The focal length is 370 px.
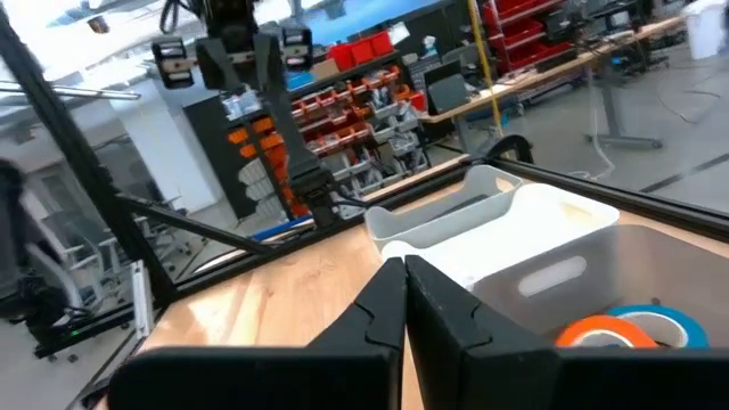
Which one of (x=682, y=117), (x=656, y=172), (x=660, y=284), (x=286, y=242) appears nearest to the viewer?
(x=660, y=284)

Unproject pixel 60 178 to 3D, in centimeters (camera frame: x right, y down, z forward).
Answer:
(-312.8, -28.9, 373.0)

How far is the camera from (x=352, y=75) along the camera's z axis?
2.255 meters

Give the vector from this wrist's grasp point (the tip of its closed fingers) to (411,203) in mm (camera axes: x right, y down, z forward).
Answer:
(85, -25, 652)

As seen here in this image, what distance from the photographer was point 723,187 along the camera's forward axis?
183.7 centimetres

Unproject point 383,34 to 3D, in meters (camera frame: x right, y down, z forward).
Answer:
(0.110, -1.056, 2.250)

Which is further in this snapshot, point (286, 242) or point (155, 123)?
point (155, 123)

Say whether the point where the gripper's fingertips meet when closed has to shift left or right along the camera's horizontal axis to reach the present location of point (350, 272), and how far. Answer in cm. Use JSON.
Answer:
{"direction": "left", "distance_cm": 3.4}

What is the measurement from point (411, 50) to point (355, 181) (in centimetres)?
295.9

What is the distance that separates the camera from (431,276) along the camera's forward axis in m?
0.088

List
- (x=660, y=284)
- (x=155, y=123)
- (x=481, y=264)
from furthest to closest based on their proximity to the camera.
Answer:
(x=155, y=123) → (x=481, y=264) → (x=660, y=284)

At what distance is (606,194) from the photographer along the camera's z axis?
1.529 ft

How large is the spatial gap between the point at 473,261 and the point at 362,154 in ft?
6.622

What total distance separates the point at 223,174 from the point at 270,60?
177.58 inches

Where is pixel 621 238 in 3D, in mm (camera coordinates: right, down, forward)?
(201, 25, 286)

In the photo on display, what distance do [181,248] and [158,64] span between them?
462.4 cm

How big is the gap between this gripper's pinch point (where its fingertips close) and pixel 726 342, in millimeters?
249

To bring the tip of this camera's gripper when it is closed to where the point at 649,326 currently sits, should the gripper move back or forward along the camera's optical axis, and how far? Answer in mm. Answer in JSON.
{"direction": "forward", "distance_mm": 150}

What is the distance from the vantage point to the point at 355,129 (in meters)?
2.374

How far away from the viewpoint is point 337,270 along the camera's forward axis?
59.3cm

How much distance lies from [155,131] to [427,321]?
5.251 m

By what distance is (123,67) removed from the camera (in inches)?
166.04

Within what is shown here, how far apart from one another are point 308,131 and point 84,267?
280.7cm

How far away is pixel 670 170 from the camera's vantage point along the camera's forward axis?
217.7cm

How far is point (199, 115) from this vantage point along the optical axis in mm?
4409

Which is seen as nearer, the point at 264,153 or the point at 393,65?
the point at 393,65

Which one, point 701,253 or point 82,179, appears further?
point 82,179
